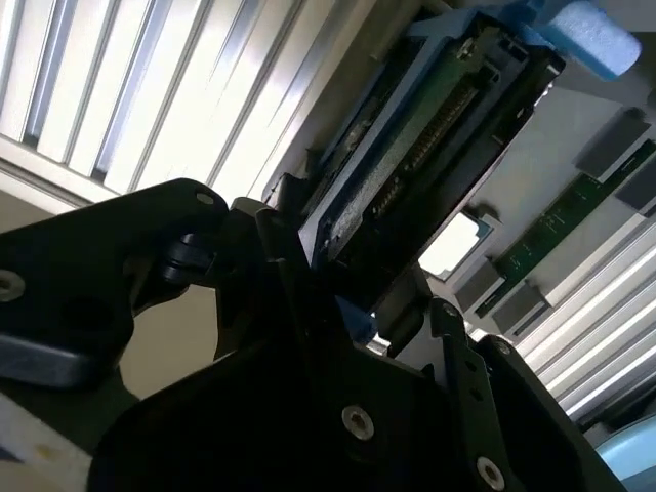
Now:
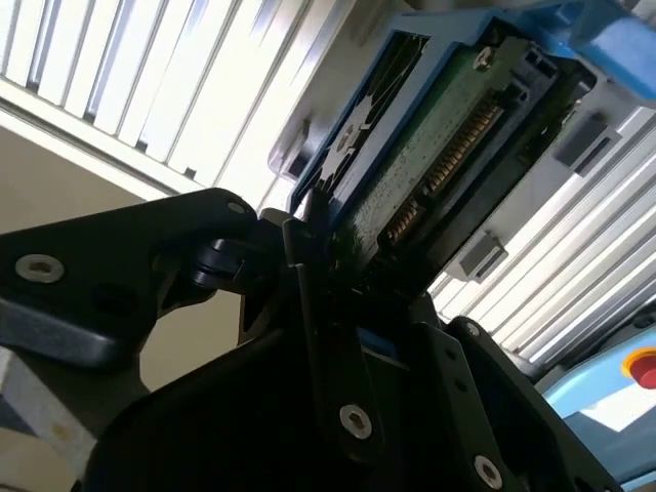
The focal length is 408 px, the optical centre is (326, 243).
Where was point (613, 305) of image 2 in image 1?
out of view
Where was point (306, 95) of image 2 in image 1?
[311, 121]
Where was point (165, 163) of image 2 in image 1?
hidden
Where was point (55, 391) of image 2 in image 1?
on the gripper
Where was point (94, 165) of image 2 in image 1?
[51, 202]
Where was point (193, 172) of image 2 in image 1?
hidden
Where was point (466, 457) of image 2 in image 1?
on the gripper
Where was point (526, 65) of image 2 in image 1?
moved
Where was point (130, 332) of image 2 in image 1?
on the gripper
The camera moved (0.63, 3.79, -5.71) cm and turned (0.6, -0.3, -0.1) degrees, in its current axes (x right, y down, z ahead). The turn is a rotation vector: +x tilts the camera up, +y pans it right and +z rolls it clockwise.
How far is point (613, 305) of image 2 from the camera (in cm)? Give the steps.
Same point in image 1: out of view, so can't triangulate
Depth by eye ~ 37.7 cm
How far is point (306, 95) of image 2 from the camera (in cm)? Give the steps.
Same point in image 1: (311, 121)
Lens distortion: small
Without the rotation = (311, 121) rotated by (-0.6, 0.3, 0.1) degrees = (313, 126)
Shift in y = 126 - 95 = 31 px
Pixels from centre = 126 - 243 = -117 px
Depth = (focal length * move down - pixels from centre * move ahead) / shift = (408 * 3.79 - (-117) * (-5.71)) / 31 = (1546.32 - 668.07) / 31 = 878.25 / 31 = 28.3 cm
